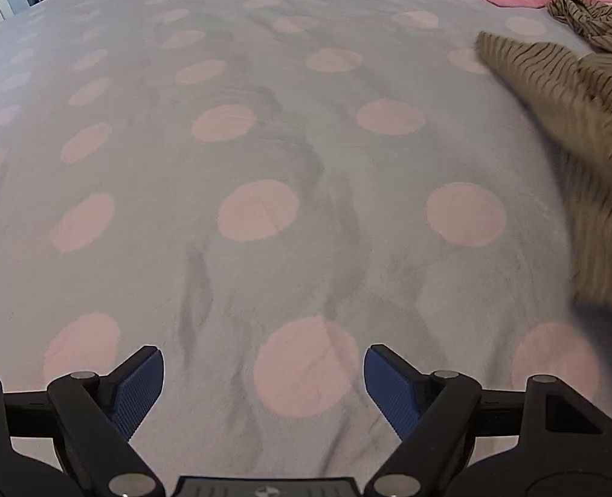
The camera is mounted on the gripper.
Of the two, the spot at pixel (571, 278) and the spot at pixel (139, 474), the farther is the spot at pixel (571, 278).
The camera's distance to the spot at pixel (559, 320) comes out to 11.3 inches.
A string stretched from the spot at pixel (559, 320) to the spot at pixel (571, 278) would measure 1.6 inches.
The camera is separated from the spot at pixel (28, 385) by 11.6 inches.
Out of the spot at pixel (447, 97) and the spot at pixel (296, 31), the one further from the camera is the spot at pixel (296, 31).
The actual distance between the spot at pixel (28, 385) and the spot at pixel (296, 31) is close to 23.1 inches.
